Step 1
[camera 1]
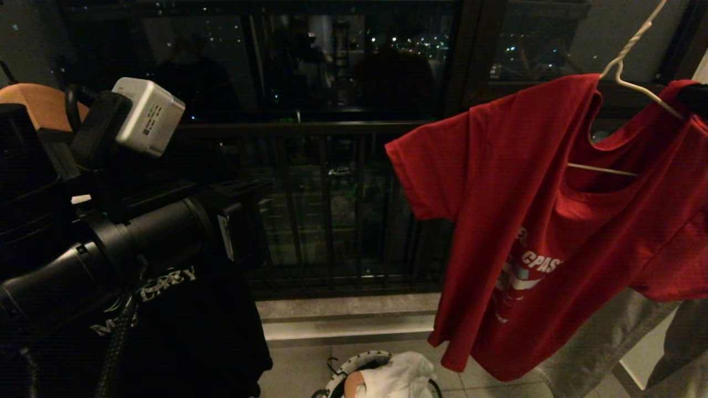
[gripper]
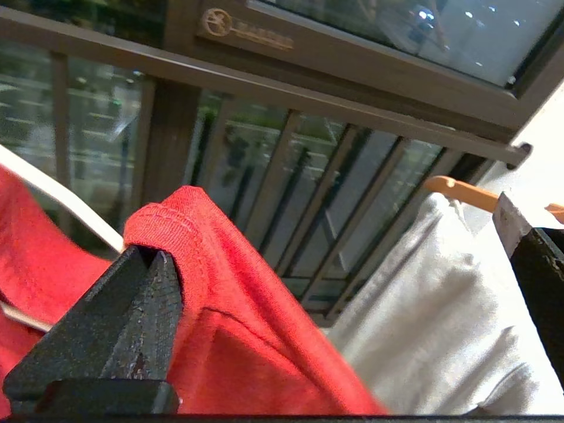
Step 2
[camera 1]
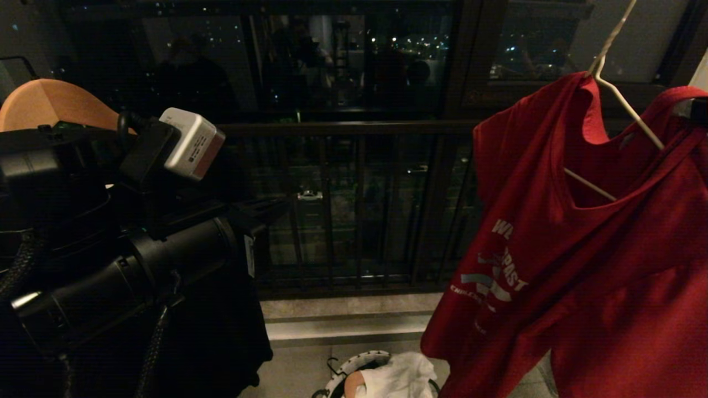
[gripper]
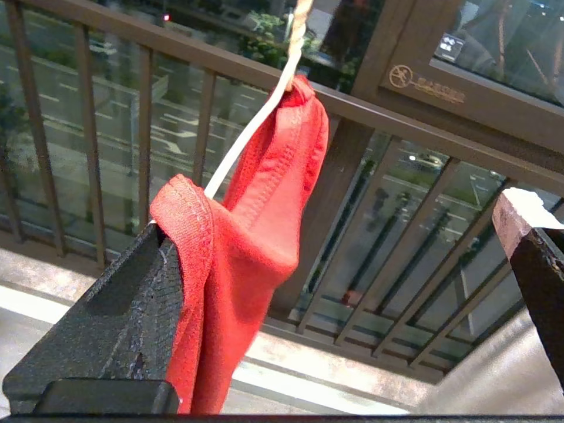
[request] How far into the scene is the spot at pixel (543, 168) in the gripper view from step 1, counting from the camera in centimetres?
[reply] 85.9 centimetres
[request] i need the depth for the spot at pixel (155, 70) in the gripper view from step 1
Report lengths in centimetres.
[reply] 62.5 centimetres
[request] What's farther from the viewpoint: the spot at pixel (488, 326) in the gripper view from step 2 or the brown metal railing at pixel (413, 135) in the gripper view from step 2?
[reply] the spot at pixel (488, 326) in the gripper view from step 2
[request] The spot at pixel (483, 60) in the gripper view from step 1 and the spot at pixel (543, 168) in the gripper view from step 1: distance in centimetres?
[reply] 31.0 centimetres
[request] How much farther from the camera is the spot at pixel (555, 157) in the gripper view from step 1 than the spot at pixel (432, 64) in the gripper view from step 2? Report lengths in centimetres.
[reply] 16.4 centimetres
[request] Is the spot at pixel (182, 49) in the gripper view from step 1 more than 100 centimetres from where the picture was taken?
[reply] no
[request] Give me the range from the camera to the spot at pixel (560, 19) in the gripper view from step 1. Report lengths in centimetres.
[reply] 72.0 centimetres
